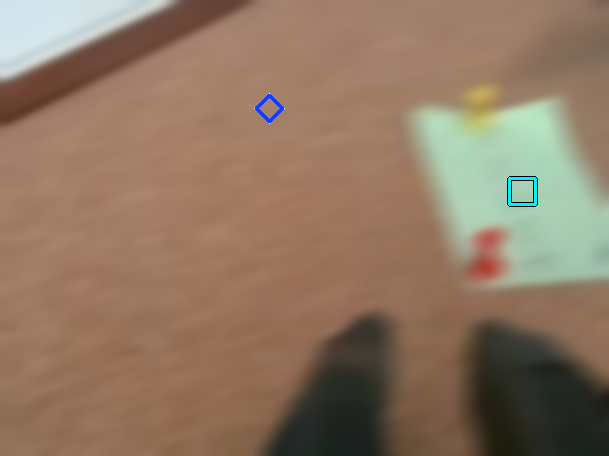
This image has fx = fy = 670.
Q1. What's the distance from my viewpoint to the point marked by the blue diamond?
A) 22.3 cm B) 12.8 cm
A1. A) 22.3 cm

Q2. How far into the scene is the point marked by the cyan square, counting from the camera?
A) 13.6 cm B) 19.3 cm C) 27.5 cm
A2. B) 19.3 cm

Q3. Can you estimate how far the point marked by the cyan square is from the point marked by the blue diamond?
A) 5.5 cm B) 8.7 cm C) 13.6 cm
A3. B) 8.7 cm

